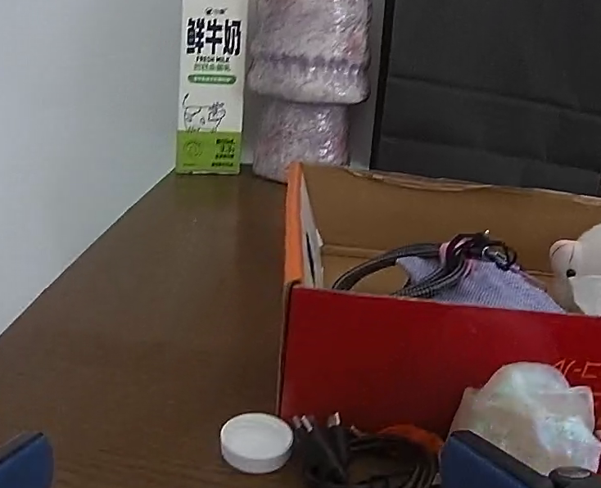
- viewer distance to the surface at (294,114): 64.3 centimeters
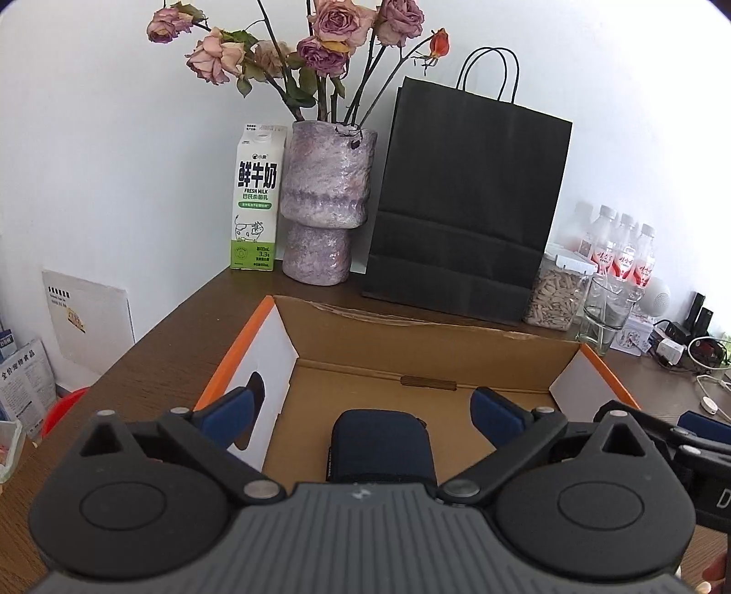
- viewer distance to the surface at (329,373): 32.4 centimeters
